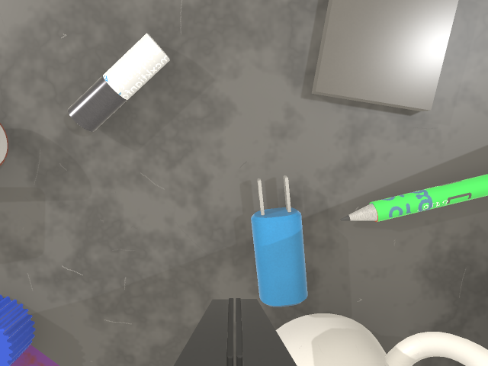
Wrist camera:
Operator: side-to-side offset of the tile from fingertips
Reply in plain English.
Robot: Best guess: 68 mm to the right.
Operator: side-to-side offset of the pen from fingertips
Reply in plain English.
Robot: Best guess: 91 mm to the right.
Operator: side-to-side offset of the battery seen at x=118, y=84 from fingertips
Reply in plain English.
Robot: Best guess: 50 mm to the left.
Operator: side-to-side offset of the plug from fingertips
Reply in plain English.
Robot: Best guess: 21 mm to the right.
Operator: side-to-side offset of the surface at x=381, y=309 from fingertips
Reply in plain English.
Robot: Best guess: 81 mm to the right.
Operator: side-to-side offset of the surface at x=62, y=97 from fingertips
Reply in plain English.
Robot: Best guess: 82 mm to the left.
